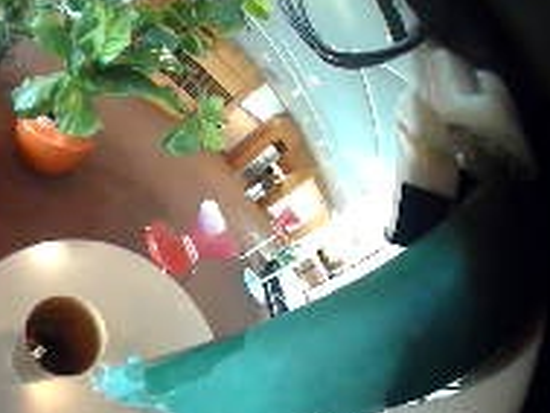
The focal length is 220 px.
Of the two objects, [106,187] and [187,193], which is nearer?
[106,187]

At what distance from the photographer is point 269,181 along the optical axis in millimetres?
7398

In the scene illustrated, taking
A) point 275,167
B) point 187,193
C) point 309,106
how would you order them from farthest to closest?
point 275,167, point 309,106, point 187,193

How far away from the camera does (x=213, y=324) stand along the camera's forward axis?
2004 mm

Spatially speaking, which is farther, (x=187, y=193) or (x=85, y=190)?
(x=187, y=193)

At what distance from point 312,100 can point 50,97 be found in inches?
246.14

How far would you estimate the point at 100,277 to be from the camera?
441mm

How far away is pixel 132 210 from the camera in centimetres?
183.1

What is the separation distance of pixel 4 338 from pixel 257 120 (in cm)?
774.0

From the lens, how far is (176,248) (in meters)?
1.446

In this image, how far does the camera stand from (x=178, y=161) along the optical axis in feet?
12.981

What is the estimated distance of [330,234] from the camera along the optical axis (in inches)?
228.19

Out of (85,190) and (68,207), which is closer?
(68,207)

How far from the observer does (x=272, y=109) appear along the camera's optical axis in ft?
23.417

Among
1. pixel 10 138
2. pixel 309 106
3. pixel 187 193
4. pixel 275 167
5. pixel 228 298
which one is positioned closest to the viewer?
pixel 10 138

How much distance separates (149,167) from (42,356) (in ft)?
9.935

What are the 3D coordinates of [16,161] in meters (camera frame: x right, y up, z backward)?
(-1.801, 0.536, -0.873)

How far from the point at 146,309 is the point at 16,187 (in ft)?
4.692

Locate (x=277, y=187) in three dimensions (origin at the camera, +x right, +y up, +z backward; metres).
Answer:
(0.098, 0.589, -7.385)

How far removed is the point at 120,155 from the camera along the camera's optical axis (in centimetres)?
228.9

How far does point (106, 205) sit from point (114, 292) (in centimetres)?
150.6

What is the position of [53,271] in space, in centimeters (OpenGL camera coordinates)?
(-51.7, -13.7, -31.9)

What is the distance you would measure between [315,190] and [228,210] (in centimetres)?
335.9
